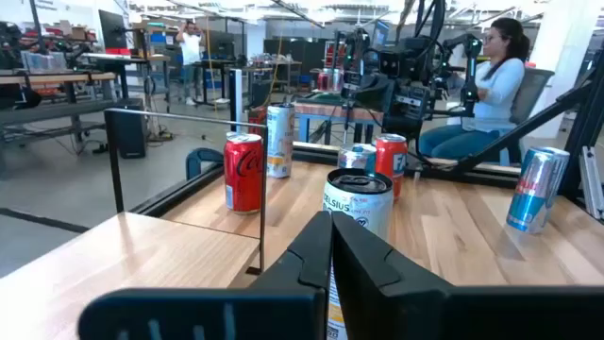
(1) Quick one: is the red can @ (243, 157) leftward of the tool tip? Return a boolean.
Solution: True
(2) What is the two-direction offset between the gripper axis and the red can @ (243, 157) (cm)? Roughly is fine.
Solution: 10 cm to the left, 8 cm down
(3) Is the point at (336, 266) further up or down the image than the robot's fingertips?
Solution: Down
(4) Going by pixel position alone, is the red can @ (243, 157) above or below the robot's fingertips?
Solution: Above
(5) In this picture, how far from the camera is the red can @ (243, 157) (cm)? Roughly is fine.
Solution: Roughly 47 cm
